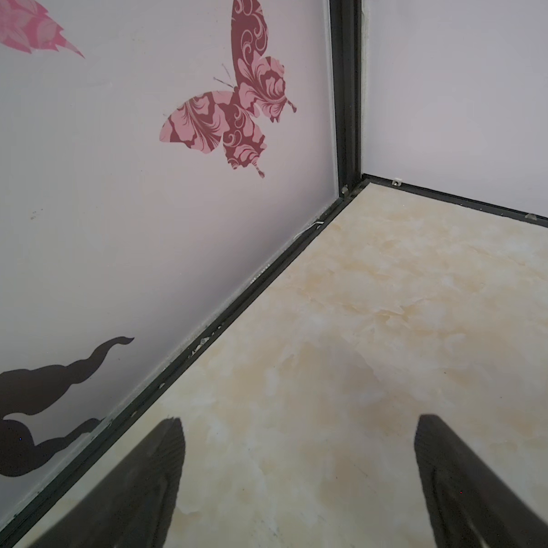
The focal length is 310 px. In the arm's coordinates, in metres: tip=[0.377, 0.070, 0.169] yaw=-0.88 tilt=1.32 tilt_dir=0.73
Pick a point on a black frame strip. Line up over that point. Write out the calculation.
Black frame strip: at (481, 206)
Spot straight below the gripper: (326, 541)
Gap right in the picture ≈ 0.246 m
Gap up in the picture ≈ 0.332 m
Picture right, in the arm's axes = (cos(yaw), sin(yaw)) = (cos(-0.88), sin(-0.88)) = (0.637, -0.771)
Picture up, in the arm's axes = (-sin(yaw), cos(yaw)) = (0.771, 0.637)
Move = gap right · picture right + gap up · picture up = 0.246 · (0.637, -0.771) + 0.332 · (0.771, 0.637) = (0.413, 0.022) m
New position = tip + move = (0.377, 0.070) + (0.413, 0.022) = (0.790, 0.092) m
Length of the move = √(0.413² + 0.022²) = 0.414 m
Lined up to begin with (within 0.02 m)? 0.414 ≥ 0.02, so no
